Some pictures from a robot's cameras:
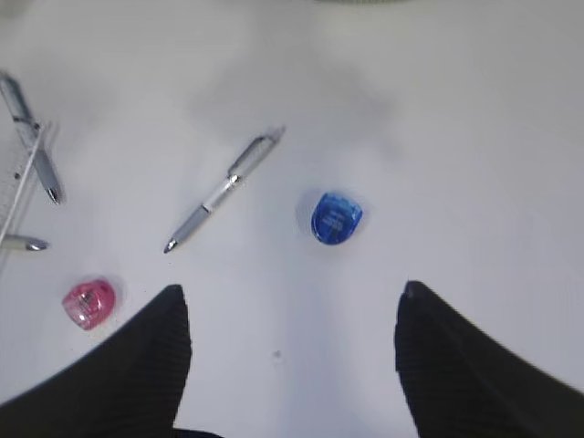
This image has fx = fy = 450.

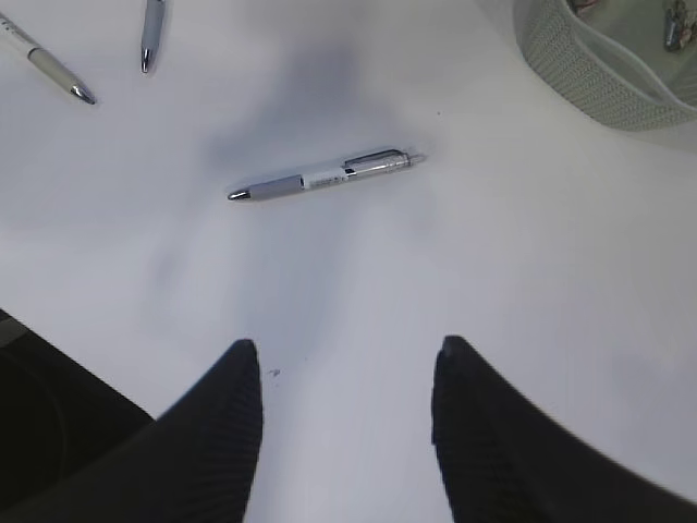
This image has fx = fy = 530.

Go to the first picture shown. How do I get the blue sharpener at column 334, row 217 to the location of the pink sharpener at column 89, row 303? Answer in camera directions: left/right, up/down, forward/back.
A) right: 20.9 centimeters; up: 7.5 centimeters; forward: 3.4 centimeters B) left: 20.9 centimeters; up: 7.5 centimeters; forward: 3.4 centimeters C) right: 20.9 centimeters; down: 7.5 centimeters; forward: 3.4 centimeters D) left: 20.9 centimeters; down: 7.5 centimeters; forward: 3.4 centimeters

D

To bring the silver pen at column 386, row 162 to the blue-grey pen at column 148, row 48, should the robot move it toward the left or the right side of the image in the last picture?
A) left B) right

A

